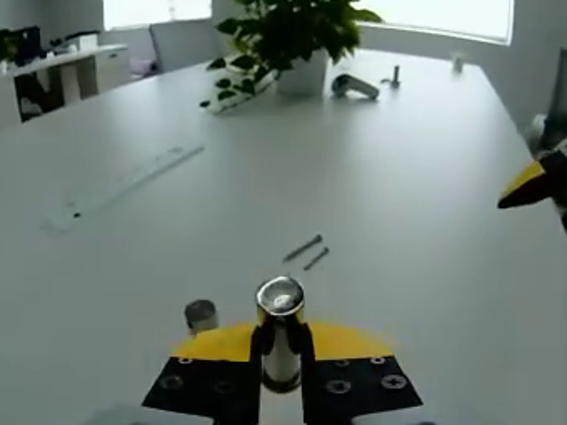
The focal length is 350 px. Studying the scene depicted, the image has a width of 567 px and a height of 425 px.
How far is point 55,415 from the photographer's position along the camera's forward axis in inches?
7.15

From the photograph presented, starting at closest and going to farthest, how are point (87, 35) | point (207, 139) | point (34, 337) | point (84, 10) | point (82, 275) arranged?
point (34, 337)
point (82, 275)
point (207, 139)
point (87, 35)
point (84, 10)

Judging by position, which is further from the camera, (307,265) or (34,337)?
(307,265)

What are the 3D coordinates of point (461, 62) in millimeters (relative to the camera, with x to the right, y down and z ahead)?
(856, -688, 1427)

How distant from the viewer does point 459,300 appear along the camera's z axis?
0.285 meters

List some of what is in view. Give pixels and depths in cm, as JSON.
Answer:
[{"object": "upright metal pin", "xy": [279, 322], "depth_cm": 9.9}]

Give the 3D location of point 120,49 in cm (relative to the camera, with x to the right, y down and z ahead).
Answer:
(-146.8, -143.5, 269.6)

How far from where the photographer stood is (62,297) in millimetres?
280

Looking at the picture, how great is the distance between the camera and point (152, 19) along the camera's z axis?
10.011 feet

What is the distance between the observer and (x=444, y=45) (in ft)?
6.582

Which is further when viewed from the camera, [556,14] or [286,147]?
[556,14]

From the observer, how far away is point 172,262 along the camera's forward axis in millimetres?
335

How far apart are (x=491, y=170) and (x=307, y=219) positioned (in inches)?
13.16

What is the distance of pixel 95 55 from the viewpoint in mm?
2539

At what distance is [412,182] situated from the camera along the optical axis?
47.5 cm

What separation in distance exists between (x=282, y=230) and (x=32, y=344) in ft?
0.907

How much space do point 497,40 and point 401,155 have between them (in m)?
2.021

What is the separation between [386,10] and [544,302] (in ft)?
7.810
